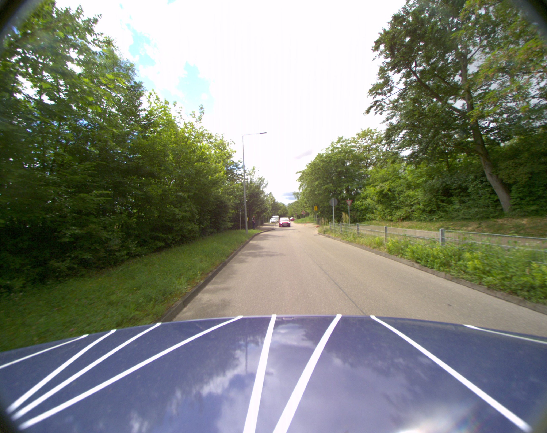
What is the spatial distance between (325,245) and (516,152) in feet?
36.2

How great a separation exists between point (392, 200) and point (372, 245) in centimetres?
1290

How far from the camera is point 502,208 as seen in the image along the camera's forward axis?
10397 millimetres

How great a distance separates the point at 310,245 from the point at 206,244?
568 centimetres

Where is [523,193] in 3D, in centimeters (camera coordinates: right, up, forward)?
(1249, 125, 966)

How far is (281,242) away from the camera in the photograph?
12269 mm

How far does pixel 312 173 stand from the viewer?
26.1m

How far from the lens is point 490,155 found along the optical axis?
11.9 m

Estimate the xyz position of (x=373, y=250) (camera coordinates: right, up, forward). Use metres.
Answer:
(4.00, -1.29, 7.78)

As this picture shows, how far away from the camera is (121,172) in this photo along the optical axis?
5.92m

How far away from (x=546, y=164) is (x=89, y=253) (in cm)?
1791

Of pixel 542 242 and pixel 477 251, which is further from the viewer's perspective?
pixel 542 242

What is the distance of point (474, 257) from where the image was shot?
14.3ft

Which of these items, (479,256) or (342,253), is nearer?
(479,256)

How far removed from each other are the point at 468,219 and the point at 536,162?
3690mm

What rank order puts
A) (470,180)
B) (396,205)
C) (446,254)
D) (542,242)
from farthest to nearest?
(396,205) > (470,180) > (542,242) > (446,254)

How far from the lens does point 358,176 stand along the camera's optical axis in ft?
88.3

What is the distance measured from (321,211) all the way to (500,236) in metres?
20.1

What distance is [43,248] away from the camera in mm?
4610

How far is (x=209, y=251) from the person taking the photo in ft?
25.7

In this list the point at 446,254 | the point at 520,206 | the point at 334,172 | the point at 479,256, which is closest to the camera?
the point at 479,256

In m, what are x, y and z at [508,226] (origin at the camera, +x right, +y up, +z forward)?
(11.53, -0.38, 9.45)

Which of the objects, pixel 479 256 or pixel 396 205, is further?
pixel 396 205
